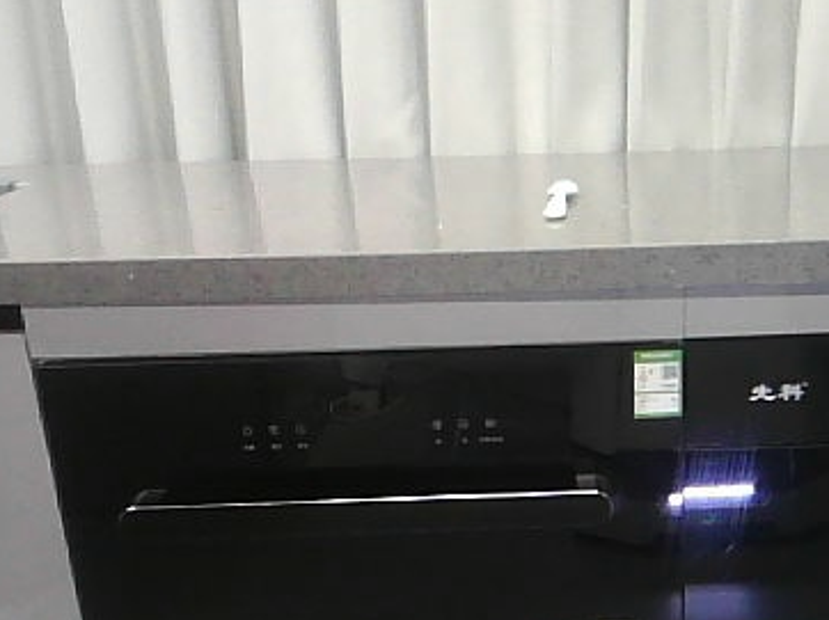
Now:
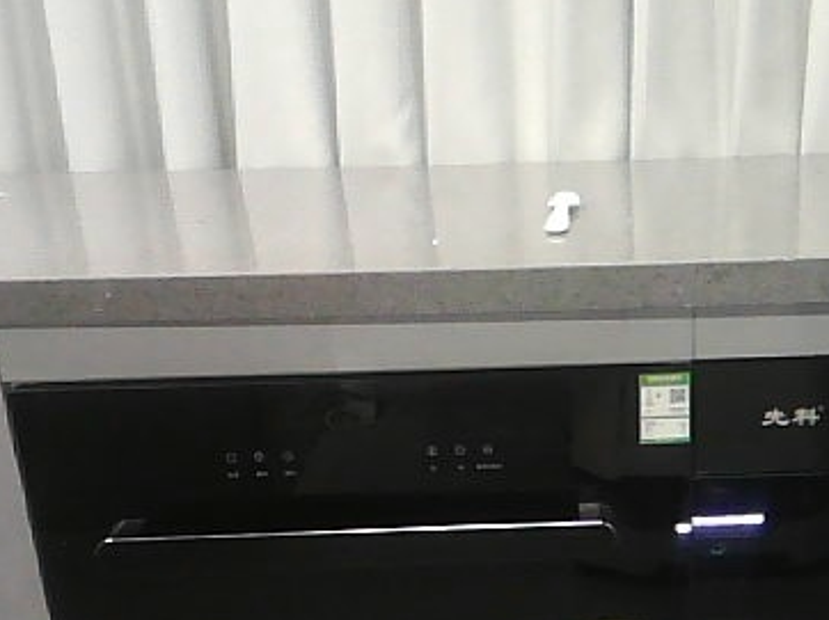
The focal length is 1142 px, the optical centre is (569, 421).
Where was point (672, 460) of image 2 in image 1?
[665, 434]
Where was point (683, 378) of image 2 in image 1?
[675, 356]
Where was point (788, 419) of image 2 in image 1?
[775, 395]
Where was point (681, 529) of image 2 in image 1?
[674, 500]
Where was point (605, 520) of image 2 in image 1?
[601, 490]
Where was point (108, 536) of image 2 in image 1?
[131, 504]
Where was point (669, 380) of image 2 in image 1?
[662, 358]
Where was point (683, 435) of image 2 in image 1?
[675, 410]
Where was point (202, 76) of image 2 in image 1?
[214, 71]
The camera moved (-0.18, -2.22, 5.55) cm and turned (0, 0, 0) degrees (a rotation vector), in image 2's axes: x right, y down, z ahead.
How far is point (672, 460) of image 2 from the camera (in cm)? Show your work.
In image 1: (665, 434)
Lens distortion: small
With the camera's turn undone = (665, 434) rotated by (0, 0, 0) degrees = (665, 434)
Shift in y = 434 - 460 = -26 px
Pixels from centre = 434 - 421 = 13 px
Depth = (focal length · move down - pixels from centre · move ahead) / shift = (1142 · (-2.22) - 13 · 5.55) / (-26) = (-2535.24 - 72.15) / (-26) = -2607.39 / (-26) = 100.3 cm
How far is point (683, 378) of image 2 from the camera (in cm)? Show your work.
In image 1: (675, 356)
Lens distortion: small
With the camera's turn undone = (675, 356) rotated by (0, 0, 0) degrees = (675, 356)
Shift in y = 356 - 378 = -22 px
Pixels from centre = 356 - 421 = -65 px
Depth = (focal length · move down - pixels from centre · move ahead) / shift = (1142 · (-2.22) - (-65) · 5.55) / (-22) = (-2535.24 - (-360.75)) / (-22) = -2174.49 / (-22) = 98.8 cm
